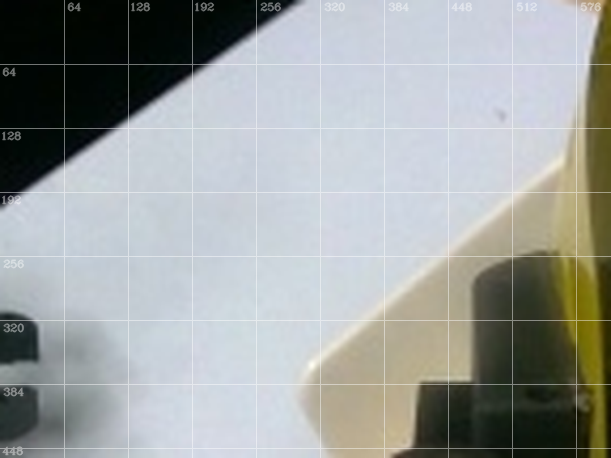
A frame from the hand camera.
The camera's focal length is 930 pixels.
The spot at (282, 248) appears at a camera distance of 43.1 cm.
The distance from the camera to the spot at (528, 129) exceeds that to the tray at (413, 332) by 15.3 cm.
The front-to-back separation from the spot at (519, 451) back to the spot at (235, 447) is 28.7 cm.
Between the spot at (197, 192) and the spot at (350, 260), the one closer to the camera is the spot at (350, 260).
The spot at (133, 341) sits 42.5 cm from the camera.
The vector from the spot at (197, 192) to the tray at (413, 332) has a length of 23.1 cm.
